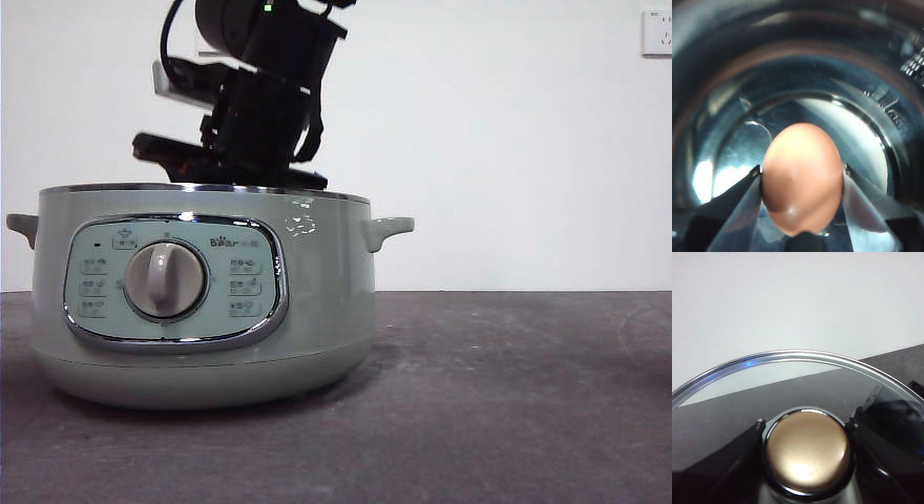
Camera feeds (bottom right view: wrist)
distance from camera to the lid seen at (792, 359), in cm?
Approx. 20.3 centimeters.
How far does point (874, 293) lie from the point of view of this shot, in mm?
Approx. 901 millimeters.
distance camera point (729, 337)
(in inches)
Approx. 31.6 inches.
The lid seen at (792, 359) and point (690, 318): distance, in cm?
Approx. 64.7 centimeters.
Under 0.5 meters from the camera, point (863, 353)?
No.
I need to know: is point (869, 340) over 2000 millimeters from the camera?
No.
